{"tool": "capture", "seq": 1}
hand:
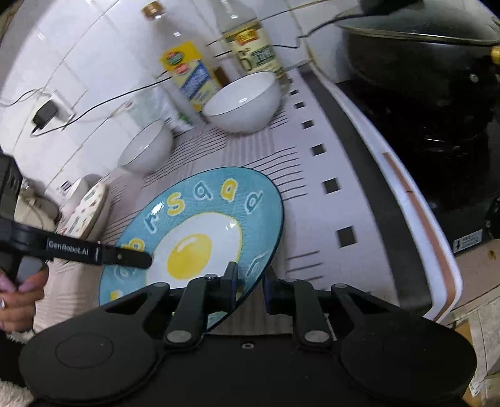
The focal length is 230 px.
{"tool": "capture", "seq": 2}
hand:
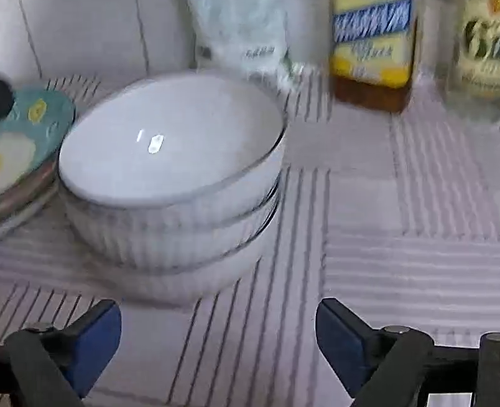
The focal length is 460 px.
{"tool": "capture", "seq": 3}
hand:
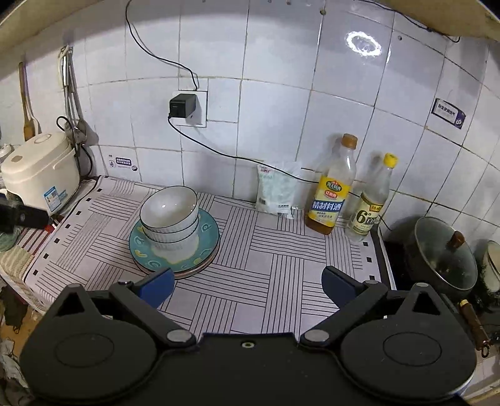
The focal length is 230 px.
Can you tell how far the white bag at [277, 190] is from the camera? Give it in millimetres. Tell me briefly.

The depth of the white bag at [277, 190] is 557 millimetres.

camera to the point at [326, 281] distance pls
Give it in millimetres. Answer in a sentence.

Along the camera's viewing axis, the point at [326, 281] is 125 millimetres out.

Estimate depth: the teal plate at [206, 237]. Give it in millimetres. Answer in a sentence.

In this image, the depth of the teal plate at [206, 237] is roughly 499 millimetres.

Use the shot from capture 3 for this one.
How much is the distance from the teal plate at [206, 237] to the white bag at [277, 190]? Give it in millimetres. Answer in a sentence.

The distance from the teal plate at [206, 237] to the white bag at [277, 190] is 202 millimetres.

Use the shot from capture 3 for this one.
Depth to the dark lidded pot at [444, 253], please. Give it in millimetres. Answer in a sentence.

The estimated depth of the dark lidded pot at [444, 253] from the camera is 475 millimetres.

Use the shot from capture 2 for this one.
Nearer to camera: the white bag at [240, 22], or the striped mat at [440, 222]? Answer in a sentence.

Of the striped mat at [440, 222] and the white bag at [240, 22], the one nearer the lens is the striped mat.

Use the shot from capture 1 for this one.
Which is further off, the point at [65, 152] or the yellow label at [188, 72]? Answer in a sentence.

Comparing the point at [65, 152] with the yellow label at [188, 72], the object at greater depth is the point at [65, 152].

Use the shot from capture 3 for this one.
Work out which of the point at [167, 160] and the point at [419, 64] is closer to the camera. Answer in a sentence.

Comparing the point at [167, 160] and the point at [419, 64], the smaller distance from the camera belongs to the point at [419, 64].

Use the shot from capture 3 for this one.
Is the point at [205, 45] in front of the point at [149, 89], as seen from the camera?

Yes.

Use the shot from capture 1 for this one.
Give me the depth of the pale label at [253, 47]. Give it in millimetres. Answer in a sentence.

The range from the camera to the pale label at [253, 47] is 270 millimetres.

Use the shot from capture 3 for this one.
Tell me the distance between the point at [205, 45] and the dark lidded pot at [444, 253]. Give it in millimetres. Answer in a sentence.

The straight-line distance between the point at [205, 45] and the dark lidded pot at [444, 253] is 805 millimetres.

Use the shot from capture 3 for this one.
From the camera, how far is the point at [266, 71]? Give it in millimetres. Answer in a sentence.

In camera coordinates, the point at [266, 71] has a depth of 420 millimetres.

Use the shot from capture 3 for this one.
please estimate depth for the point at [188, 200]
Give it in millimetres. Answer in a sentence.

Judging by eye, the point at [188, 200] is 449 millimetres from the camera.

